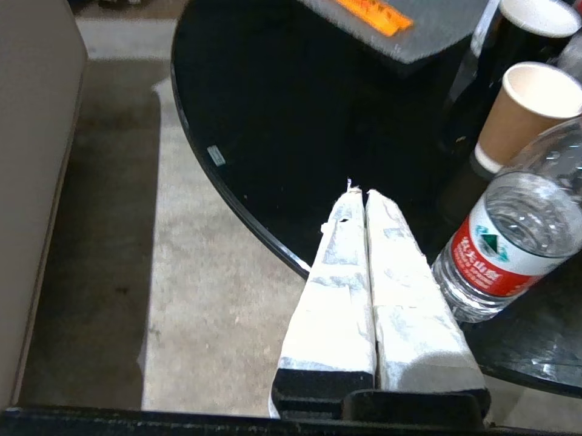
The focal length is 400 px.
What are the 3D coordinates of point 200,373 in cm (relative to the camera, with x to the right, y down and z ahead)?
(-15.7, 27.3, 69.5)

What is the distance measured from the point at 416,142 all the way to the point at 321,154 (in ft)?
0.376

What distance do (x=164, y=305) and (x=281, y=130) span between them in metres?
0.479

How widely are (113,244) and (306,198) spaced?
0.594 meters

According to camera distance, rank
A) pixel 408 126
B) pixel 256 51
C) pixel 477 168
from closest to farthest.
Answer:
pixel 477 168
pixel 408 126
pixel 256 51

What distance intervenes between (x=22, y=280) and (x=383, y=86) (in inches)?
21.66

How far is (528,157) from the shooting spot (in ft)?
0.677

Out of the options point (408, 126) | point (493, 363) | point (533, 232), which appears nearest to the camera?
point (533, 232)

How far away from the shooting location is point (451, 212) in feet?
1.260

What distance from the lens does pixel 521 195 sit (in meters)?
0.208

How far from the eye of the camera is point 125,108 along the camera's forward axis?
1.068 metres

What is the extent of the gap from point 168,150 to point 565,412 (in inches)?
39.67

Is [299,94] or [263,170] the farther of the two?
[299,94]

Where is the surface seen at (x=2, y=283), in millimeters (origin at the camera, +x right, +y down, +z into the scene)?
(-359, 83, 521)

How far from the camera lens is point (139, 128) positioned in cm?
102.9

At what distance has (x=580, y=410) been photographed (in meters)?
0.669

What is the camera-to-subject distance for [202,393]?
67.7cm

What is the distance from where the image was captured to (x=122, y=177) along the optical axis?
3.066 feet

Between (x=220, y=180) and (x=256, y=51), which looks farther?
(x=256, y=51)

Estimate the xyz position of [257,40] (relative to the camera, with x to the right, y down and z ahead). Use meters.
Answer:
(-0.043, -0.235, 0.527)

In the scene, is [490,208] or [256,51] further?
[256,51]

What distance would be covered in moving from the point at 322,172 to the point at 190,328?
1.554 feet

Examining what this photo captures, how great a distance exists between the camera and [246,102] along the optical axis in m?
0.457
